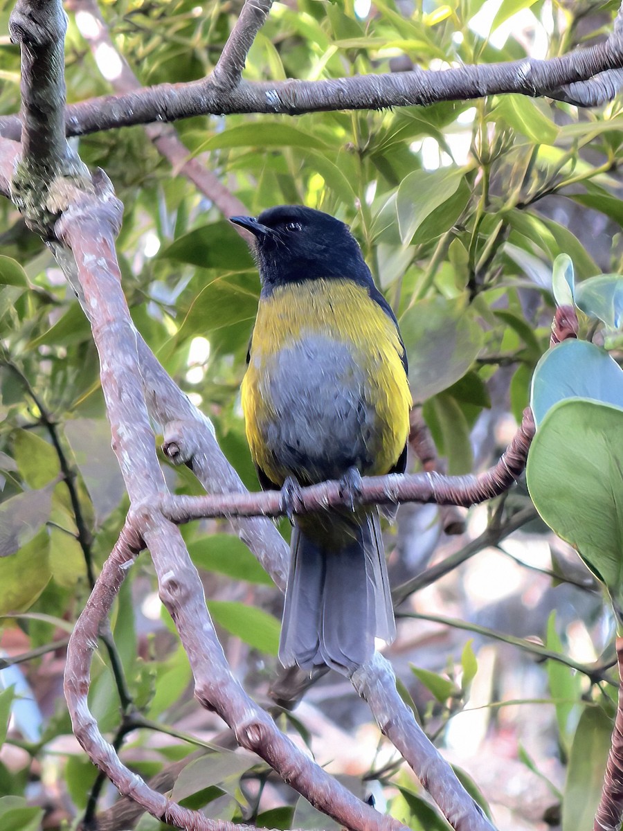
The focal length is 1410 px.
What distance is there between point 333,439 and the bird @ 327,424?
0.7 cm
For this image, determine the depth of the bird @ 327,424.
51.8 cm
Tell me the distance from the viewpoint to point 365,372.
51.7 cm
How much distance lies between point 365,372 and point 50,474, point to point?
11.9 cm
Guess how far point 372,417 is from the lens.
51.5 cm
Depth estimate for point 333,439, please.
52.2 cm
